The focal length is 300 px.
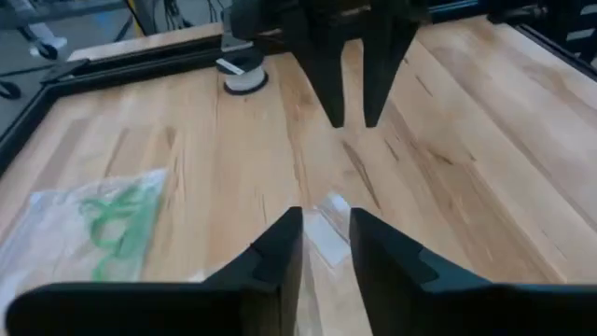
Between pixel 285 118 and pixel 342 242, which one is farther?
pixel 285 118

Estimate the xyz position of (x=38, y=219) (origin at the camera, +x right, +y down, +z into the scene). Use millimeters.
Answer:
(-278, 52, 317)

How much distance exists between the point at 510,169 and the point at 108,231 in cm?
39.0

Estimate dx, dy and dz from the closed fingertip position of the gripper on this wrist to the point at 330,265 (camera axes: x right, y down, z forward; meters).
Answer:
(0.014, 0.057, 0.133)

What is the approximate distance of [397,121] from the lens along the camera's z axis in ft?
1.135

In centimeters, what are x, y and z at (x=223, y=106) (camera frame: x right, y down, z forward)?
(-10.5, -8.7, 40.9)

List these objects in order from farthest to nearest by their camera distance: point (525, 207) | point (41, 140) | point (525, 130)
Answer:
point (41, 140) > point (525, 130) > point (525, 207)

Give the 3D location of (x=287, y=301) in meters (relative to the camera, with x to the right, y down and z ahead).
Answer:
(-0.003, 0.029, 0.067)

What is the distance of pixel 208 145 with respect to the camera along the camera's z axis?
36.2 centimetres

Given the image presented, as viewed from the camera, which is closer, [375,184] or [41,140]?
[375,184]

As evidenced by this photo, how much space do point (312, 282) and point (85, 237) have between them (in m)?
0.229

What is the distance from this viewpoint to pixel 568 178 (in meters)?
0.265

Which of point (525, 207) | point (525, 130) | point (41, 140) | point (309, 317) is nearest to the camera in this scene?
point (309, 317)

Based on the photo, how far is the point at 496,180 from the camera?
0.274 metres

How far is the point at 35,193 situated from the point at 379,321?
0.421m

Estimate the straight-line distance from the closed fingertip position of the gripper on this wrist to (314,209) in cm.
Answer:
17.3

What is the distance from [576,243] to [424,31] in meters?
0.373

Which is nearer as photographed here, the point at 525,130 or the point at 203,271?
the point at 203,271

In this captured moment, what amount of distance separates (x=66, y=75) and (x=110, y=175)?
0.276 metres

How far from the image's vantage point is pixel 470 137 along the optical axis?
0.314 metres

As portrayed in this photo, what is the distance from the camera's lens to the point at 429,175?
0.948ft

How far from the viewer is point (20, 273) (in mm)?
276

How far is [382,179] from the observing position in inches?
11.54

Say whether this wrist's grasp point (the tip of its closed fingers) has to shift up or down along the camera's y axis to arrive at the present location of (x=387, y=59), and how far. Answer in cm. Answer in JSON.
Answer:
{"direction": "up", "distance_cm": 9.3}

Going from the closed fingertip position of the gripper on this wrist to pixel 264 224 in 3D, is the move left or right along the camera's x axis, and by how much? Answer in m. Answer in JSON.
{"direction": "left", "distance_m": 0.044}

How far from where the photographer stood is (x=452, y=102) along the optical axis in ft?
1.167

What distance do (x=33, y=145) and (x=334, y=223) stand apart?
42.8cm
